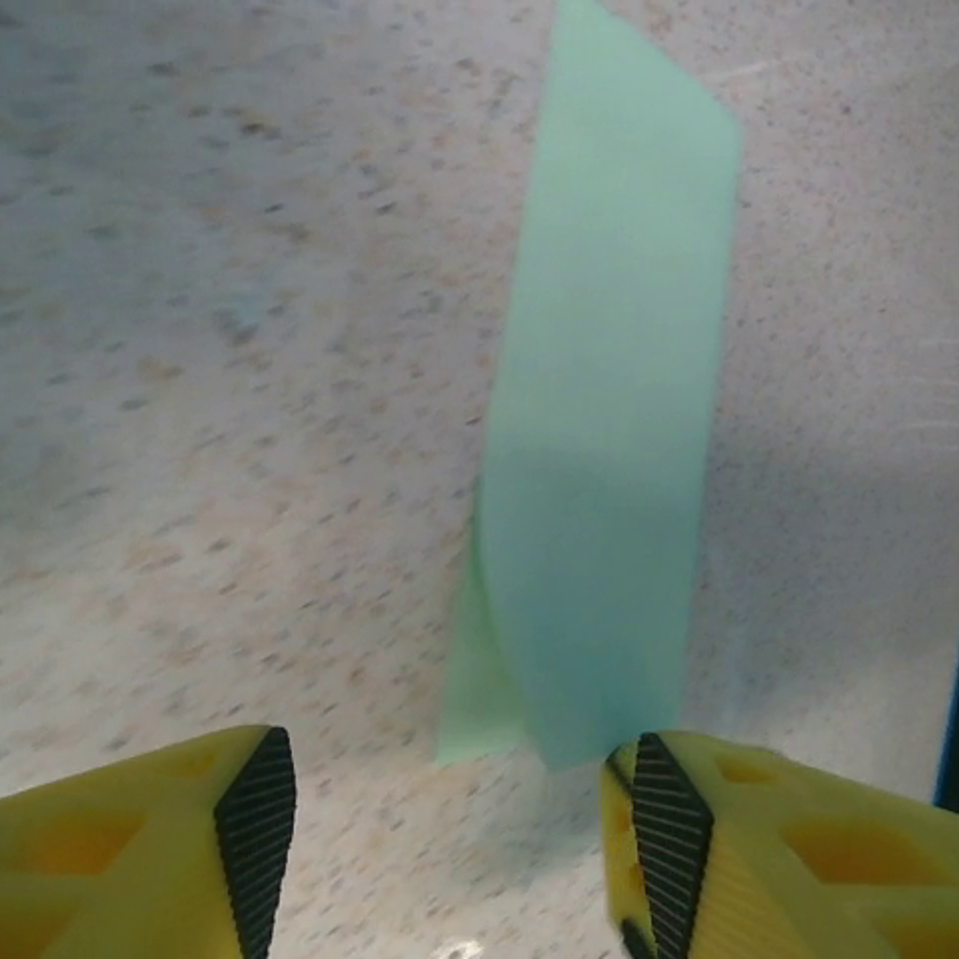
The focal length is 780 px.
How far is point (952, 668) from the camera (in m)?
0.596
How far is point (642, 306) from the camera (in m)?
0.225
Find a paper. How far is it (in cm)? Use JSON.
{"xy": [570, 628], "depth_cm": 22.3}
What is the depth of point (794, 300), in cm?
29.8
